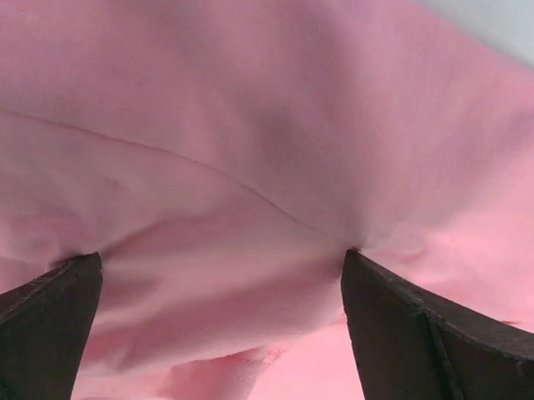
How far does the TCP still need to travel forward to reach the level of the pink cloth at [215, 125]? Answer in inches.
0.8 in.

